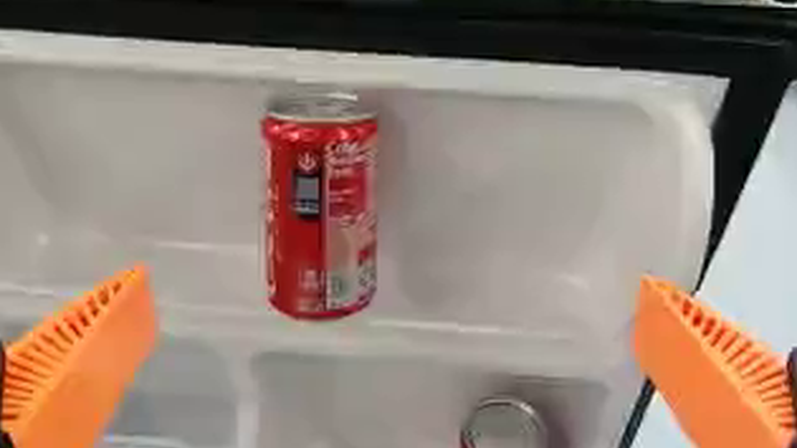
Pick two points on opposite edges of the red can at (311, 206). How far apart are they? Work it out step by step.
Physical span ≈ 4.9 cm
Opposite edges: (266, 206), (373, 206)
Apparent span = 373 − 266 = 107 px
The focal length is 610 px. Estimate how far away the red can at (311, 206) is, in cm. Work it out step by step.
Distance from the camera = focal length × physical span / apparent span = 610 × 4.9 / 107 = 27.9 cm
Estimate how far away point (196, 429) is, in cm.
38.0
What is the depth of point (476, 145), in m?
0.31
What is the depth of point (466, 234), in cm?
34.3
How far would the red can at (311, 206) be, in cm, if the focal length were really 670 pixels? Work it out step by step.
Distance from the camera = focal length × physical span / apparent span = 670 × 4.9 / 107 = 30.7 cm
